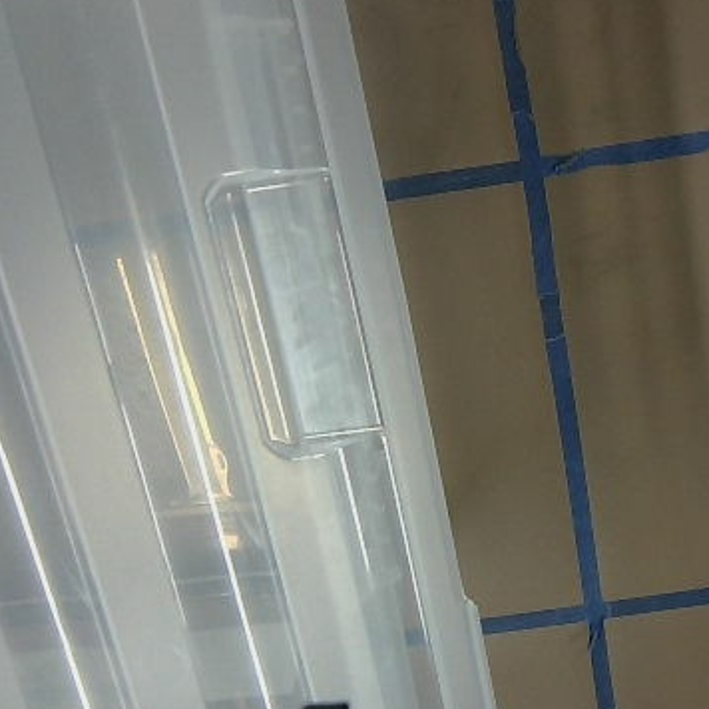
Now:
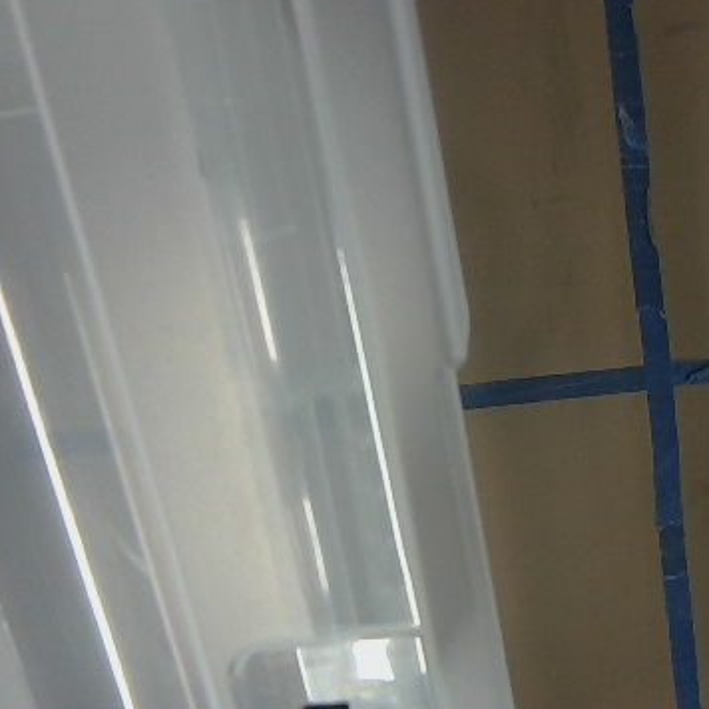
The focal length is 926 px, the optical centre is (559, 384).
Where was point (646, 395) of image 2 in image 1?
[523, 185]
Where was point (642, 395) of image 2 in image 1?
[519, 185]
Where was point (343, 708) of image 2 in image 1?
on the gripper
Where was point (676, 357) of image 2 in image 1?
[543, 153]
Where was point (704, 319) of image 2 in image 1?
[563, 121]
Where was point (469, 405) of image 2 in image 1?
[385, 197]
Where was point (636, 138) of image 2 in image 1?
out of view
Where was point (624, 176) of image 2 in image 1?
[495, 6]
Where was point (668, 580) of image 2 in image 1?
[549, 342]
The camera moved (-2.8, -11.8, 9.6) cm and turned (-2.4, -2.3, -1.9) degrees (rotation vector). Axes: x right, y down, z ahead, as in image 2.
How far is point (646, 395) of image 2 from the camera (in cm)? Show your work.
Match in image 1: (523, 185)
Lens distortion: small
Without the rotation = (523, 185) rotated by (2.4, 2.3, 1.9) degrees = (567, 144)
Disparity in y = 144 - 395 = -251 px
Pixels from centre = 144 - 384 = -240 px
Depth = (focal length * move down - pixels from centre * move ahead) / disparity = (926 * (-11.8) - (-240) * 9.6) / (-251) = (-10926.8 - (-2304)) / (-251) = -8622.8 / (-251) = 34.4 cm
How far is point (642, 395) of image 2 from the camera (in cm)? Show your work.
Match in image 1: (519, 185)
Lens distortion: small
Without the rotation = (519, 185) rotated by (2.4, 2.3, 1.9) degrees = (563, 144)
Disparity in y = 144 - 395 = -251 px
Pixels from centre = 144 - 384 = -240 px
Depth = (focal length * move down - pixels from centre * move ahead) / disparity = (926 * (-11.8) - (-240) * 9.6) / (-251) = (-10926.8 - (-2304)) / (-251) = -8622.8 / (-251) = 34.4 cm
